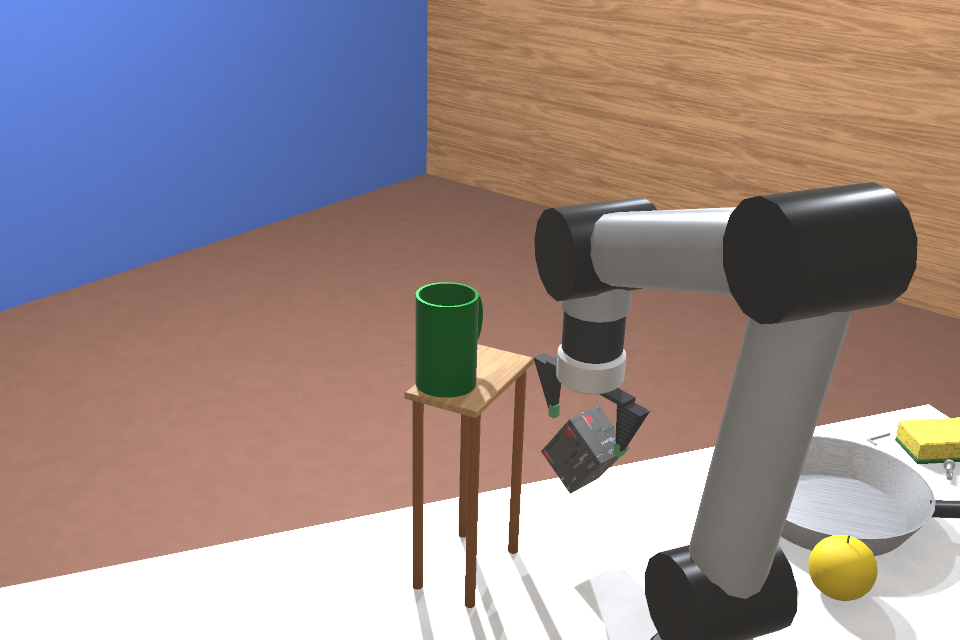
Question: Depth estimate for pixel 565,197, please. Measure in feet. No need to be exact. Answer in JSON.
Answer: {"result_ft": 17}

Question: Next: the mug at 447,338 or the pan at 860,497, which is closer to the camera? Answer in JSON.
Answer: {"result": "mug"}

Question: How far is the mug at 447,338 away from pixel 76,130 in feet? No need to be exact. Answer in JSON.
Answer: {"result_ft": 11}

Question: From this vantage point, how far off is the box at 582,449 in feet? No need to be exact. Answer in JSON.
Answer: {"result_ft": 4}

Question: From pixel 565,197, how far is the box at 582,449 in feet? No need to be exact. Answer in JSON.
Answer: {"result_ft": 13}

Question: Estimate, in the real 3D scene, the distance from the pan at 860,497 to pixel 579,193. Measure in feet. No need to be exact. Answer in JSON.
Answer: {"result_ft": 12}

